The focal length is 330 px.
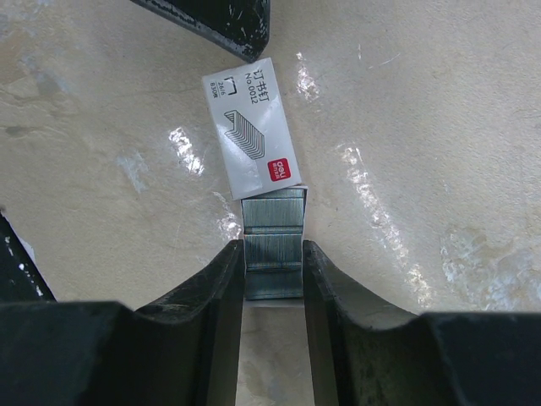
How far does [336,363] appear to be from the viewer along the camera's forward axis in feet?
0.211

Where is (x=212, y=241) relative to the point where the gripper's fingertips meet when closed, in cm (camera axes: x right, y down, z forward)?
(-2.9, -0.2, 1.0)

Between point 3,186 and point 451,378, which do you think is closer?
point 451,378

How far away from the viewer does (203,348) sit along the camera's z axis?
0.203 feet

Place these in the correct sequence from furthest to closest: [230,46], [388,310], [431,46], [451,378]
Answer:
[431,46]
[230,46]
[388,310]
[451,378]

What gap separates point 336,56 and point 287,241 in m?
0.086

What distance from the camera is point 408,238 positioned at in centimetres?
15.4

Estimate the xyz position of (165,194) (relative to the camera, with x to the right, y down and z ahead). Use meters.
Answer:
(-0.053, -0.007, 0.159)

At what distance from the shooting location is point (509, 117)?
14.8 cm

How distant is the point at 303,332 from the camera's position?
0.161 meters

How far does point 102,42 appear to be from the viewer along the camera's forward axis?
6.08 inches

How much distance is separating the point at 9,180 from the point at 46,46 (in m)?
0.067

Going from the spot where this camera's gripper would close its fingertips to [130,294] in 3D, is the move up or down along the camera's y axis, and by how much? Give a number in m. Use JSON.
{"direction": "down", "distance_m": 0.025}

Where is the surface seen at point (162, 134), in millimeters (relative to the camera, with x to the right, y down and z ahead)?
(-54, -35, 156)

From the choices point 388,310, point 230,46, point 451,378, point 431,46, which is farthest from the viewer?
point 431,46

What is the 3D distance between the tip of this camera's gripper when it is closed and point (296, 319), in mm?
39

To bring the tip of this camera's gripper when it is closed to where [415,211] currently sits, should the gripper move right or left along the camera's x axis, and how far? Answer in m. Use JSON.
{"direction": "right", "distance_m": 0.065}

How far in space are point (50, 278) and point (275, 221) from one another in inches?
4.71

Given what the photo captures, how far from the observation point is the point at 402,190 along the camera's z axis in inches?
6.02

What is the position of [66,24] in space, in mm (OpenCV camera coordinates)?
(-99, -86, 154)

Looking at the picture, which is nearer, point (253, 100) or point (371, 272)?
point (253, 100)

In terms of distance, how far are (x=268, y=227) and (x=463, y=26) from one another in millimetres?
124

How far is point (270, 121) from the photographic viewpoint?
0.137 meters

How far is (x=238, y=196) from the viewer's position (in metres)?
0.139

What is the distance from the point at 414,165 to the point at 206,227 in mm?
101

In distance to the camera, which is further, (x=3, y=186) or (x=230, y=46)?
(x=3, y=186)

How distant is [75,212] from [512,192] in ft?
0.680
